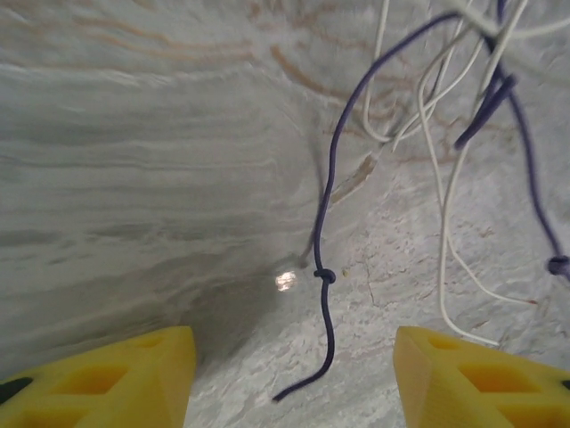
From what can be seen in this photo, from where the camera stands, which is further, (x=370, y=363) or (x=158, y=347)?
(x=370, y=363)

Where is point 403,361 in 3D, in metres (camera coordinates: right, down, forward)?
(0.029, 0.037, 0.087)

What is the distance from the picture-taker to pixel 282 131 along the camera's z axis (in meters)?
0.105

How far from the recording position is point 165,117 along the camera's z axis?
0.087 metres

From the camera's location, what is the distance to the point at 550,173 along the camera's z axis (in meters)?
0.200

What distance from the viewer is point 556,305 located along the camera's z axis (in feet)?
0.729

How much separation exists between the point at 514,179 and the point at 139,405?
0.630 feet

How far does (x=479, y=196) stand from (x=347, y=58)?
96 millimetres

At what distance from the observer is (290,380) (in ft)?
0.381

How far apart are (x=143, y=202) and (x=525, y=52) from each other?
192mm

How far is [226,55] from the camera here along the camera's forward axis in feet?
0.307

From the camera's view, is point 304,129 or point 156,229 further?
point 304,129

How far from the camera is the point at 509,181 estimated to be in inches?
6.97

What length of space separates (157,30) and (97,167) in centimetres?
3.6

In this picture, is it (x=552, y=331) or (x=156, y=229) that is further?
(x=552, y=331)

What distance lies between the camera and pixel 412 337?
8.2cm

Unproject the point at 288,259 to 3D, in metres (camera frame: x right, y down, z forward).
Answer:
(0.000, 0.014, 0.111)

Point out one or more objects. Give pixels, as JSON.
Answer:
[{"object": "purple cable", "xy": [320, 221]}]
